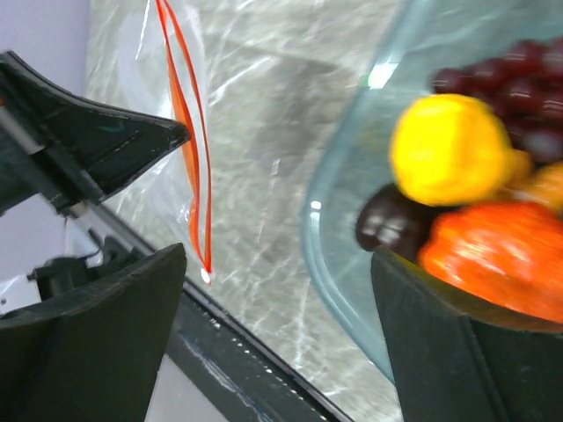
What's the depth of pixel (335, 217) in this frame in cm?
33.4 cm
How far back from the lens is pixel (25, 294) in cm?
44.1 cm
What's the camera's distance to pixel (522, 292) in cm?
16.8 cm
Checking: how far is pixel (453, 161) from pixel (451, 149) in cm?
0.6 cm
